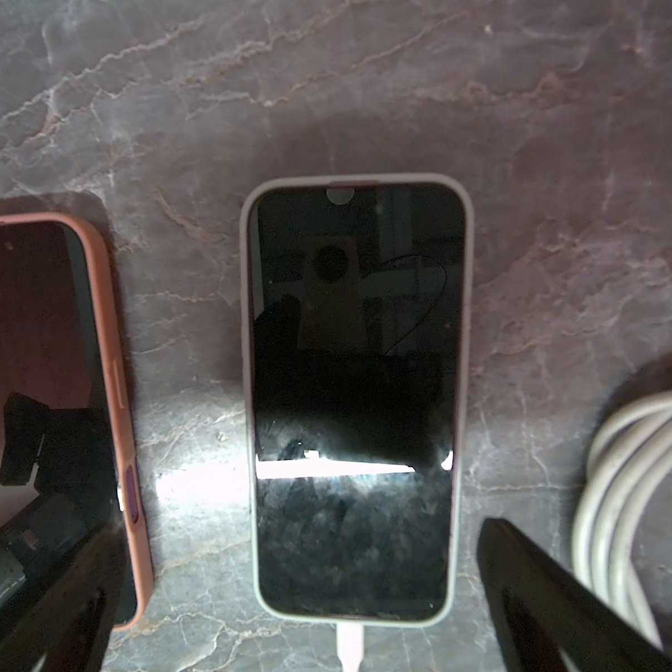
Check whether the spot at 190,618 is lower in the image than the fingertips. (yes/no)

yes

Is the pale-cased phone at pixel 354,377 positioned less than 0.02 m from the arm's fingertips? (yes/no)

no

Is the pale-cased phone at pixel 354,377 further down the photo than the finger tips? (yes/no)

no

